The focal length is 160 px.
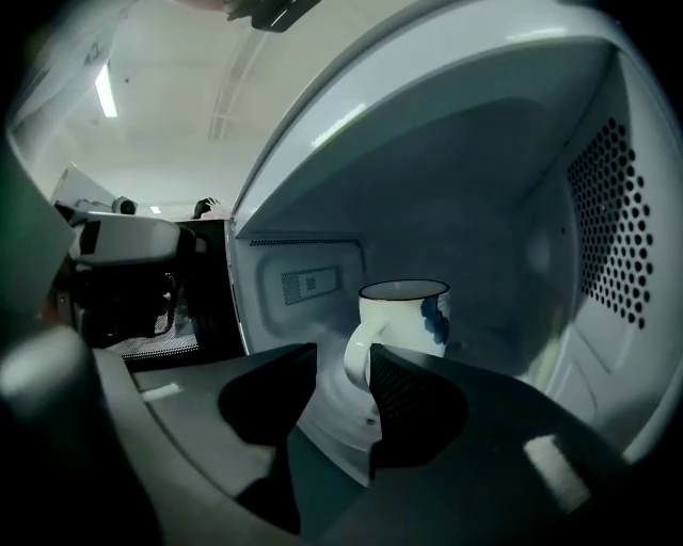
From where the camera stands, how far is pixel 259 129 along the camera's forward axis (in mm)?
2320

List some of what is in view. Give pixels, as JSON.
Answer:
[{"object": "open microwave", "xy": [598, 192]}, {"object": "white cup", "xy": [403, 317]}]

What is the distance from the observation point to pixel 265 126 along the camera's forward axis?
2268 millimetres

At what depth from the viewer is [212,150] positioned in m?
2.120
